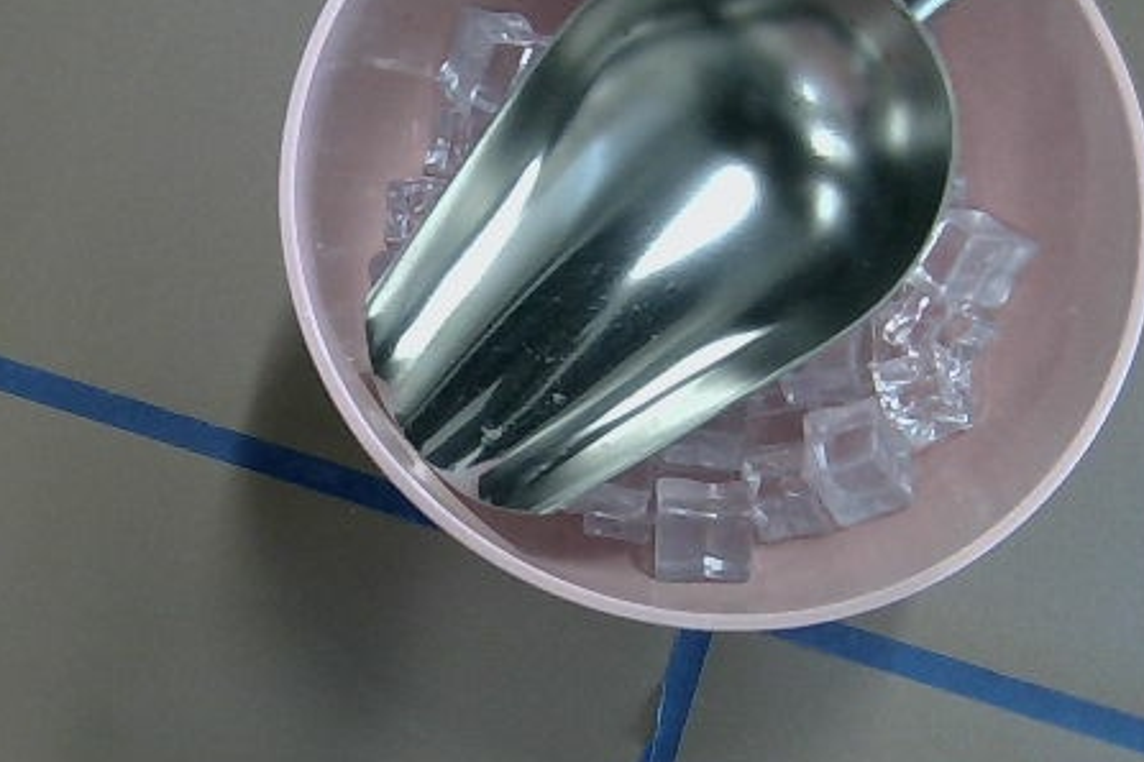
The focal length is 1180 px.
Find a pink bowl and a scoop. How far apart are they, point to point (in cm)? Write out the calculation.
Pink bowl: pixel (1055, 152), depth ≈ 29.7 cm
Scoop: pixel (710, 182), depth ≈ 28.6 cm
Difference across the image ≈ 9.1 cm
Depth difference = 29.7 - 28.6 = 1.1 cm
Straight-line distance = √(difference across the image² + depth difference²) = √(9.1² + 1.1²) = 9.2 cm
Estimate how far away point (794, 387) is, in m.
0.314
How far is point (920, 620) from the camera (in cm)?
35.5
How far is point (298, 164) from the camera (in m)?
0.275
